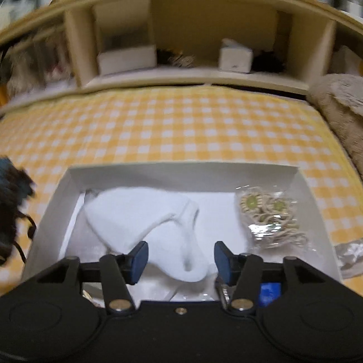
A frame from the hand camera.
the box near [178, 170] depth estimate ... 10 inches
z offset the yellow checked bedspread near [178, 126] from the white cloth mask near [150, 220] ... 6 inches
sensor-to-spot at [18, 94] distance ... 21 inches
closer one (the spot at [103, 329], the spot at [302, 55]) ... the spot at [103, 329]
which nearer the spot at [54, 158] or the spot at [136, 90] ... the spot at [54, 158]
